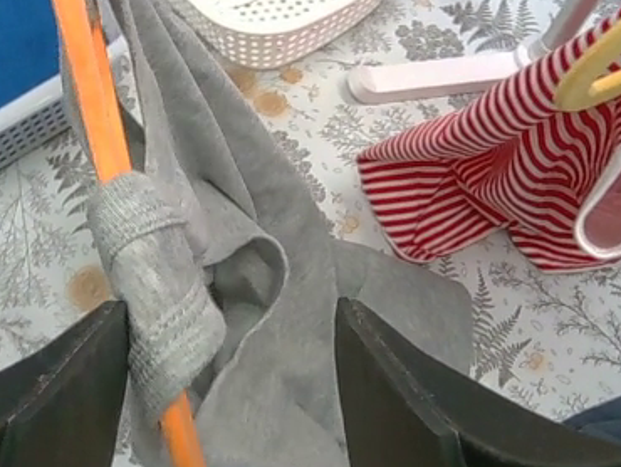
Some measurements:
Q1. Work out how much farther the spot at pixel (537, 225) lies from the camera than the spot at pixel (522, 133) does.
A1. 123 millimetres.

Q2. How long would a straight line from the spot at pixel (360, 227) to the spot at pixel (66, 454) be?
A2. 493 millimetres.

Q3. Please tell me whether the spot at pixel (360, 227) or the spot at pixel (66, 454) is farther from the camera.
A3. The spot at pixel (360, 227).

Q4. So how far away from us is the spot at pixel (0, 439) in this picture?
A4. 69 millimetres.

Q5. what's the real distance the spot at pixel (537, 225) to the spot at pixel (522, 133)
A5. 141 millimetres.

Q6. Guess how far the spot at pixel (594, 432) is from the lens.
A6. 482 millimetres.

Q7. Tell me the distance from the viewpoint to the spot at pixel (459, 330).
A7. 530 millimetres.

Q8. Please determine how far apart the spot at pixel (594, 432) and the spot at pixel (459, 330) are.
A8. 115 millimetres.

